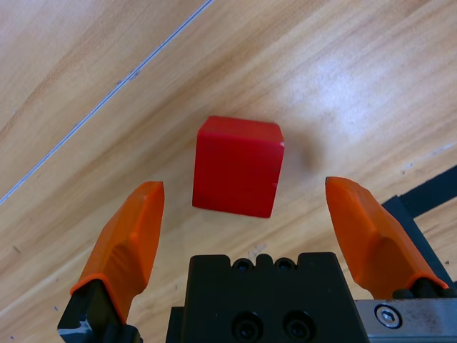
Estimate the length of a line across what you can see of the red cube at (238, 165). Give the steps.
Actual span: about 4.0 cm
Edges: (195, 159), (280, 172)
Span in pixels = sqrt((280 - 195)^2 + (172 - 159)^2) = 86 px
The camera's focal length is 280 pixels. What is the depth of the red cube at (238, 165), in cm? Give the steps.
Distance = focal length * actual span / span in pixels = 280 * 4.0 / 86 = 13.0 cm
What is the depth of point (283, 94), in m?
0.15
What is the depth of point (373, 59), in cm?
14.4
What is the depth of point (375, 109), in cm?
15.4
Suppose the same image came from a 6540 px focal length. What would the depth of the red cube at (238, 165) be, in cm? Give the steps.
Distance = focal length * actual span / span in pixels = 6540 * 4.0 / 86 = 304.2 cm
